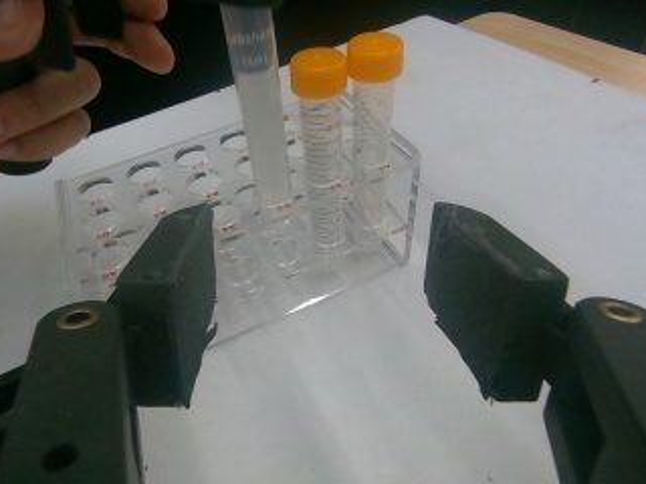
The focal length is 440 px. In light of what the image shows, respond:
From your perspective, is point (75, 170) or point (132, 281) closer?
point (132, 281)

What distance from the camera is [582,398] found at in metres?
0.071

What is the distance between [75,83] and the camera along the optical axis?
0.171 metres

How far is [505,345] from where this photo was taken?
0.082 meters

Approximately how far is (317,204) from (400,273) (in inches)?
2.84

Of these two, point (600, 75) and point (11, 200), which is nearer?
point (11, 200)

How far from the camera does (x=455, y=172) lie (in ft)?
0.972

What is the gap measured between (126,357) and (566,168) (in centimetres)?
30.0

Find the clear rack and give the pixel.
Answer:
(168, 202)

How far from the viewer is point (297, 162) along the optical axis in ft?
0.646

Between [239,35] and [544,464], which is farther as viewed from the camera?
[544,464]

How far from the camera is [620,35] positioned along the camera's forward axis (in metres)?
1.217

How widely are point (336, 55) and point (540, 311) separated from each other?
4.53 inches

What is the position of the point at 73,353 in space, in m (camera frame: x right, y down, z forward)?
(-0.035, 0.016, 0.059)

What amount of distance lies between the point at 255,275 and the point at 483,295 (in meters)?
0.132

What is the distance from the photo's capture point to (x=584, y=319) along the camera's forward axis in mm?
73

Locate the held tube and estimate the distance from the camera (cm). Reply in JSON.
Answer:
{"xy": [261, 111], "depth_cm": 15.9}

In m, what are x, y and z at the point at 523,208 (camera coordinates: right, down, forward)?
(0.118, -0.020, 0.268)

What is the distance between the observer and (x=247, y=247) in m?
0.192
